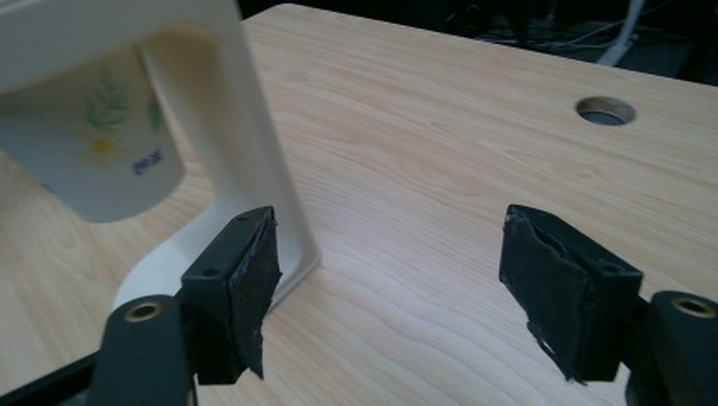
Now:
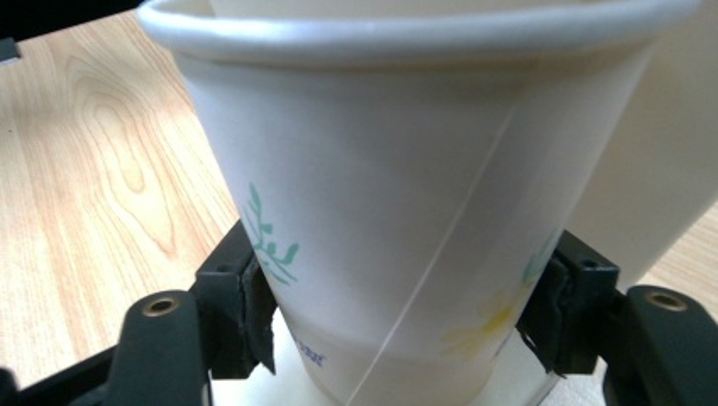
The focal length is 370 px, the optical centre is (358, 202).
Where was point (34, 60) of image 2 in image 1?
out of view
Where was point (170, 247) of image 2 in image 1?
[92, 276]
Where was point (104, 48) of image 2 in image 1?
hidden
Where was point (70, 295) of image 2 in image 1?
[34, 312]
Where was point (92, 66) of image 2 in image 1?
hidden
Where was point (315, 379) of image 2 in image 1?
hidden
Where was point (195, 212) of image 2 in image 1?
[107, 253]
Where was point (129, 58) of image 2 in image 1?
hidden
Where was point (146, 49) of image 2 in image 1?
hidden
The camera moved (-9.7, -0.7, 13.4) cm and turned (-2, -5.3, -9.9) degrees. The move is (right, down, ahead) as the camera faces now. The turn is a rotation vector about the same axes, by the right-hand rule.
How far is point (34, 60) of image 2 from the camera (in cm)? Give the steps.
Match in image 1: out of view, so can't triangulate
Estimated depth ≈ 29.4 cm
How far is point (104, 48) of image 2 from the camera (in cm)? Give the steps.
Match in image 1: hidden, so can't triangulate
Estimated depth ≈ 30.1 cm
